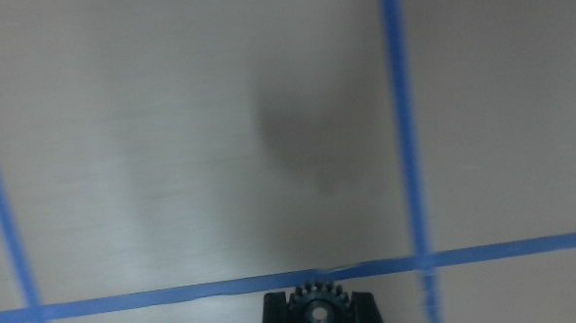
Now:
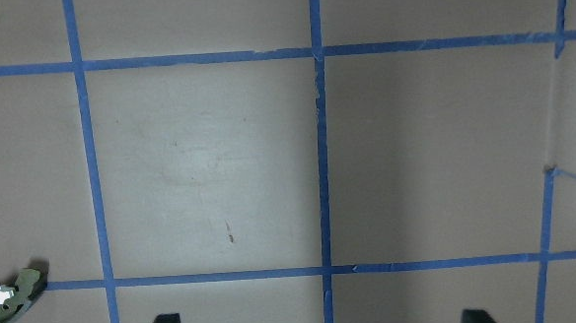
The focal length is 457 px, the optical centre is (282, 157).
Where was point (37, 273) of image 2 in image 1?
out of view
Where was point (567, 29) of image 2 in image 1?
out of view
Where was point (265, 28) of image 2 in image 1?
[428, 219]
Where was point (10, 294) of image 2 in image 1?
out of view
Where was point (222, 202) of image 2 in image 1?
out of view
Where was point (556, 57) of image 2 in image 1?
out of view
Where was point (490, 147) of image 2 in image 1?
out of view
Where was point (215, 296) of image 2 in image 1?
out of view
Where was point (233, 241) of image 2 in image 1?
out of view
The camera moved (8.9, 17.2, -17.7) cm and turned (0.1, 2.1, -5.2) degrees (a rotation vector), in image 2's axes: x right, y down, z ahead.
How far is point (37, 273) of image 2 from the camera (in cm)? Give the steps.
In image 1: out of view, so can't triangulate
Depth by eye ~ 47.9 cm
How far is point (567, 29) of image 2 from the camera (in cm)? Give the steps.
In image 1: out of view, so can't triangulate
Depth by eye ~ 45.2 cm
